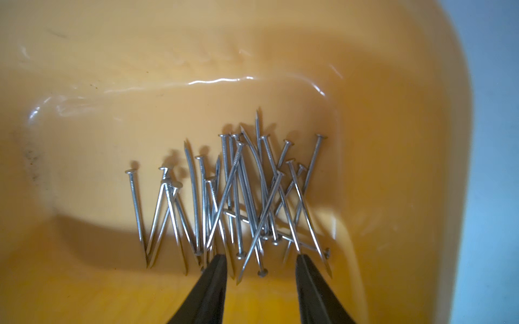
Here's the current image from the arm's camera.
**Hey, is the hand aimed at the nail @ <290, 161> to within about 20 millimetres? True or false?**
false

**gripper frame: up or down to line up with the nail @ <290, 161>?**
up

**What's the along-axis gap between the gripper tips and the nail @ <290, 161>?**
1.4 inches

